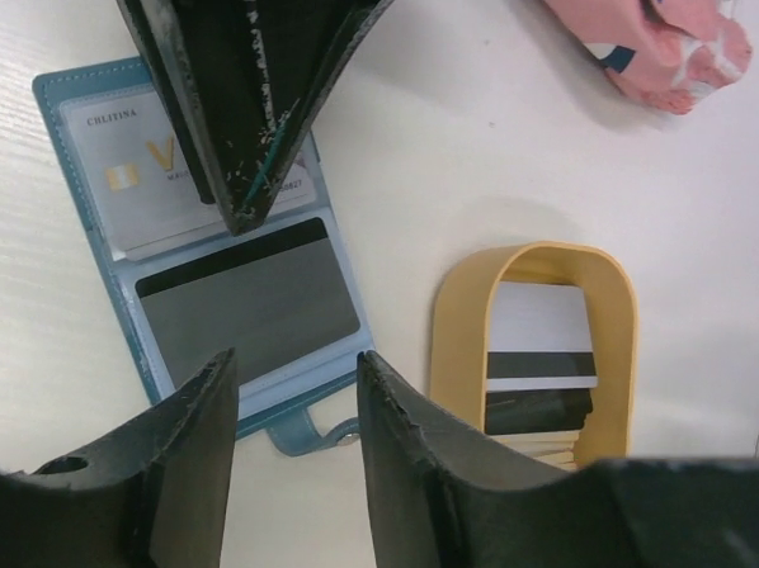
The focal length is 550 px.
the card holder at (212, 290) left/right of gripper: Left.
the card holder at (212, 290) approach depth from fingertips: 0.059 m.
